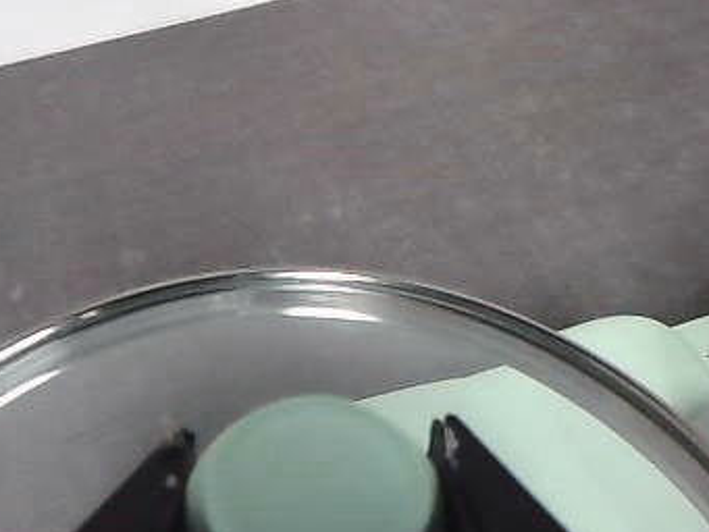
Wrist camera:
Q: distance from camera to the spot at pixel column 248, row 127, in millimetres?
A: 597 millimetres
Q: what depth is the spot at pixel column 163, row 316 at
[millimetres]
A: 176 millimetres
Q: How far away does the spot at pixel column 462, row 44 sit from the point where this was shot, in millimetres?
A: 644 millimetres
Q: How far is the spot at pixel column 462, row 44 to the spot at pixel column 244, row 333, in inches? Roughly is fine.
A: 20 inches
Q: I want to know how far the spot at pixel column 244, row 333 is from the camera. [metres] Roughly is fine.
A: 0.18 metres
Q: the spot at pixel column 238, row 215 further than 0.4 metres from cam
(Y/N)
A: Y
